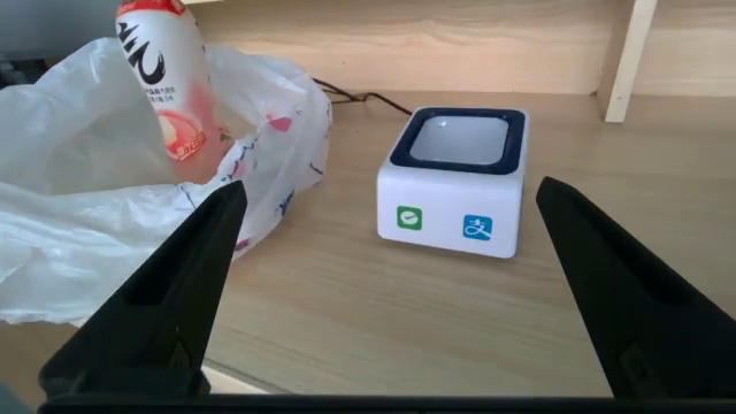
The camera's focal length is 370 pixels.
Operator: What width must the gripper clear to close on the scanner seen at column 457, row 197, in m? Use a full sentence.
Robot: A gripper closing on the scanner seen at column 457, row 197 needs an opening of about 0.095m.
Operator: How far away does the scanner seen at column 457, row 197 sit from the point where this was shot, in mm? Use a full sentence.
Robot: The scanner seen at column 457, row 197 appears at a camera distance of 245mm.
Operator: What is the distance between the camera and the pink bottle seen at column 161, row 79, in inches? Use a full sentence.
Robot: The pink bottle seen at column 161, row 79 has a depth from the camera of 12.7in.
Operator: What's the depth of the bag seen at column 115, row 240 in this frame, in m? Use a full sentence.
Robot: Looking through the camera, the bag seen at column 115, row 240 is about 0.239m away.
